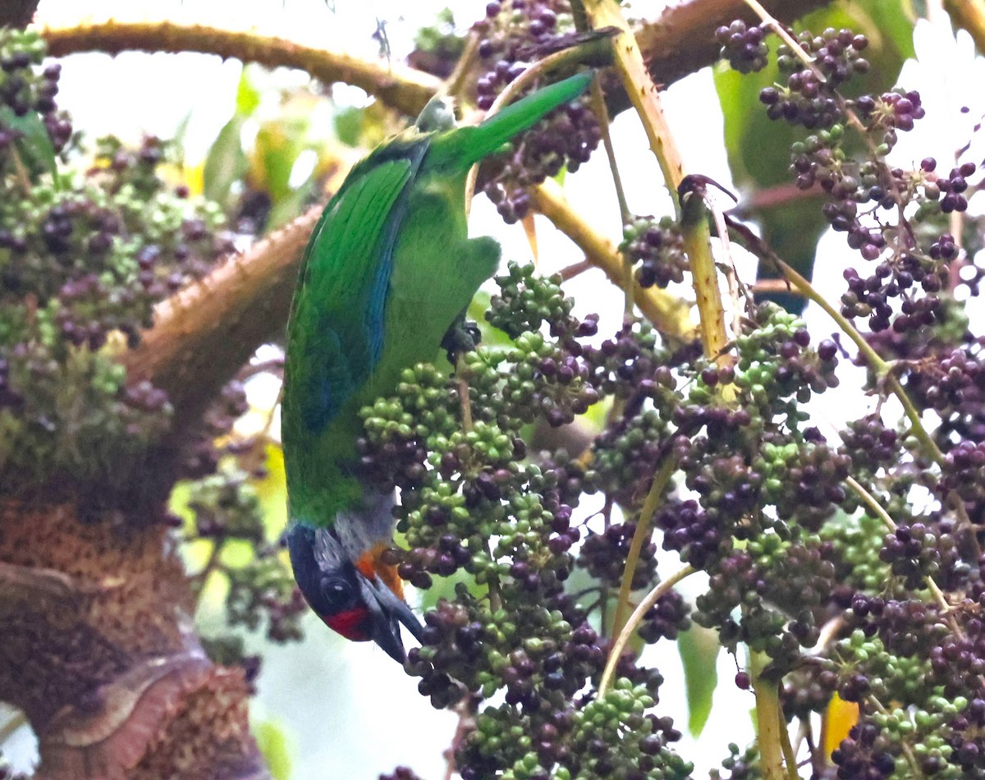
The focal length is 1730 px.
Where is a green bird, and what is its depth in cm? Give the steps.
Location: (371, 340)
Endpoints: (312, 607), (442, 103)
Span in pixels = √((442 - 312)² + (607 - 103)²) = 520 px
Real span ≈ 15.8 cm
Depth = focal length × real span / span in pixels = 1730 × 15.8 / 520 = 52.6 cm
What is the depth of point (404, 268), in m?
0.527
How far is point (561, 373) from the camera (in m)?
0.411
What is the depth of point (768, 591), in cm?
38.0
